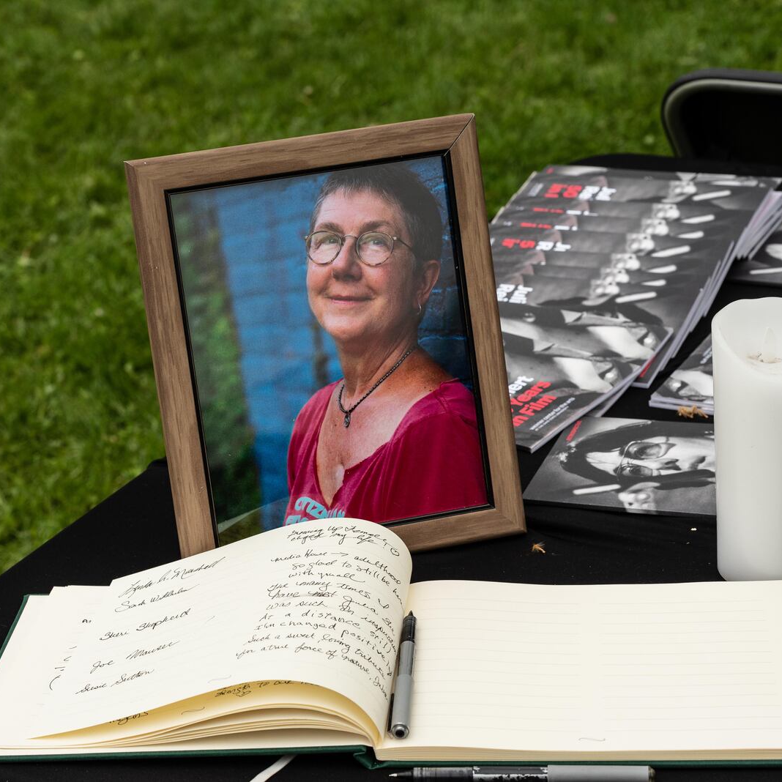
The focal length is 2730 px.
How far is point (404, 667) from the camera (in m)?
1.652
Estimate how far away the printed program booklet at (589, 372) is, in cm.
203.4
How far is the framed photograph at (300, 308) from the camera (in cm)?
181.3
